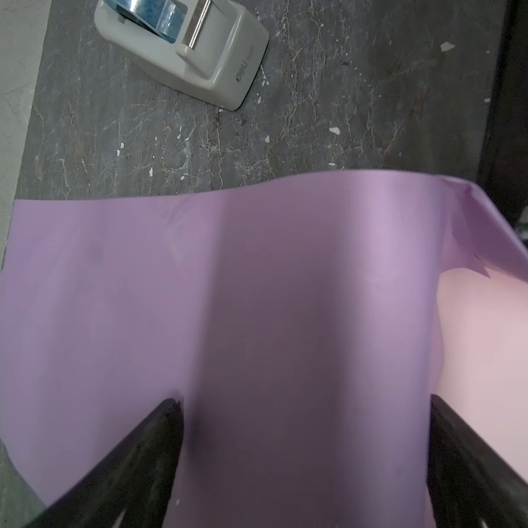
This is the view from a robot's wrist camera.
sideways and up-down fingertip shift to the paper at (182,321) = 3.8 centimeters to the left and 2.5 centimeters up
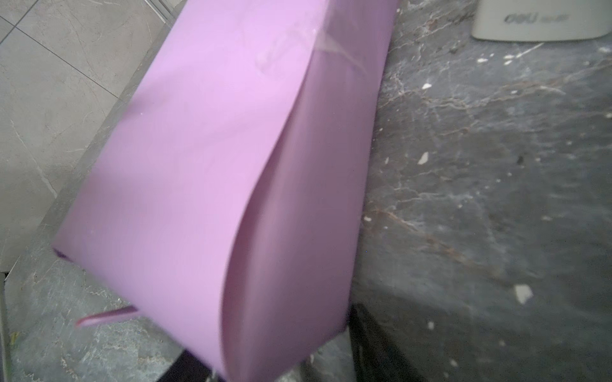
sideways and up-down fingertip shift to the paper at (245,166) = 1.3 centimeters to the left and 6.5 centimeters up
